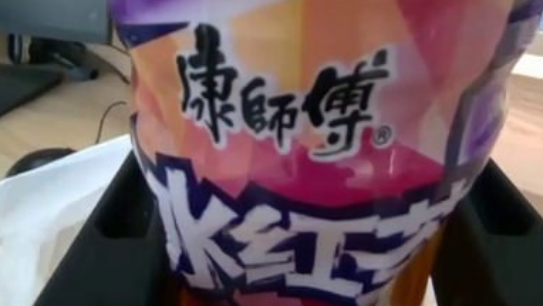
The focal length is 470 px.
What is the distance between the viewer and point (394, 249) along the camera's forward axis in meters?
0.074

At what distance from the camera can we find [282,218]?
6.8 centimetres

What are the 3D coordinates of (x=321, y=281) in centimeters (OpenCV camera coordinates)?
(0.8, 2.0, 7.5)

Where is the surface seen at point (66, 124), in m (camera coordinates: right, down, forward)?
(-0.280, -0.039, 0.623)

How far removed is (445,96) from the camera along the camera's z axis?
0.061 meters

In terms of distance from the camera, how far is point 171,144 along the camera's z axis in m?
0.067

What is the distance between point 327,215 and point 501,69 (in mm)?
31

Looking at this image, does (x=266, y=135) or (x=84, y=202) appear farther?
(x=84, y=202)

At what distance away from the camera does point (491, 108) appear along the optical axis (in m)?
0.067

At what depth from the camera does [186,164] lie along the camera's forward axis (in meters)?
0.067

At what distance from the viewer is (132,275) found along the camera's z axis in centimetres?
7.4

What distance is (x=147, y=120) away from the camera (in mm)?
69

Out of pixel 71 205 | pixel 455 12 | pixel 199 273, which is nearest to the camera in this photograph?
pixel 455 12

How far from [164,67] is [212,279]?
0.120ft

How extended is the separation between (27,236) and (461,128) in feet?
1.169

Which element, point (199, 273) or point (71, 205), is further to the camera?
point (71, 205)

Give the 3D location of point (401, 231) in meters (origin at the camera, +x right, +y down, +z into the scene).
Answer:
(0.020, 0.012, 0.072)

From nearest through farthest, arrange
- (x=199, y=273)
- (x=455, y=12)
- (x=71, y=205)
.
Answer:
(x=455, y=12), (x=199, y=273), (x=71, y=205)

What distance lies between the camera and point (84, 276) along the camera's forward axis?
7.4cm

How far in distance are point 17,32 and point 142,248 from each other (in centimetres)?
64.6

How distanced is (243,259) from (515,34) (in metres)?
0.050

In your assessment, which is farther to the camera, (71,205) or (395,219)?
(71,205)
